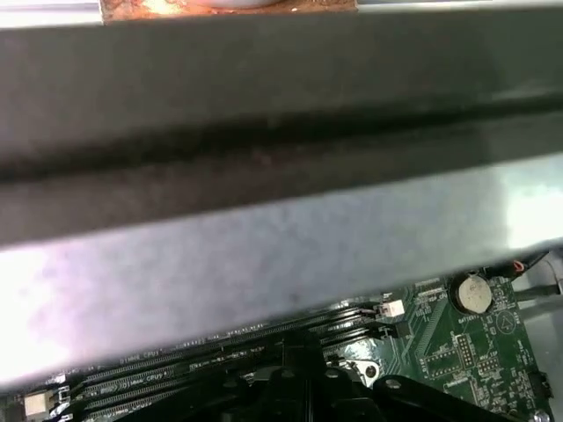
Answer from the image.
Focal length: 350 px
What's nearer the camera in this picture, the point at [252, 367] or the point at [321, 389]? Return JSON. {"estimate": "point at [321, 389]"}
From where this photo was taken, how far away is the point at [152, 13] in cm? No need to be exact. Return JSON. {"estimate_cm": 20}
Find the distance between the point at [326, 328] and the camera. I need it in cm. No need to be exact. Return JSON. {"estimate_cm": 17}
I'd like the distance from the camera to the point at [500, 269]. I need it in cm. No need to be exact. Return JSON. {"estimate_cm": 19}
Which one is farther, camera-wise: the point at [213, 403] or the point at [548, 384]? Return JSON. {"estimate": "point at [548, 384]"}
